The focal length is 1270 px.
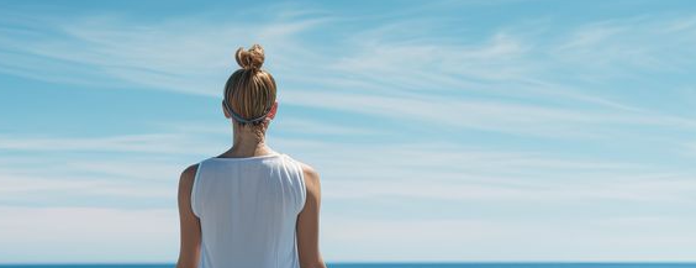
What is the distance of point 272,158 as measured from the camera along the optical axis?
702cm

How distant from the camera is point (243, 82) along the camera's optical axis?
7.02m

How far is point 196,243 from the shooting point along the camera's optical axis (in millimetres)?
7280

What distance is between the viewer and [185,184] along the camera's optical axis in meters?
7.18

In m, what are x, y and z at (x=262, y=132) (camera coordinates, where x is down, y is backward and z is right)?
(-0.01, -7.10, -0.48)

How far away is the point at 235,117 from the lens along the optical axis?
705cm

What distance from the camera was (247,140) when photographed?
708 centimetres

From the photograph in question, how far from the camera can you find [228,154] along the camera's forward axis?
714 centimetres

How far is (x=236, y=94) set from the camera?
7009 millimetres

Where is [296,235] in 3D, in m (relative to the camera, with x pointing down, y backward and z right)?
(0.58, -7.27, -0.30)

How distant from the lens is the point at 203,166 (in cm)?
710
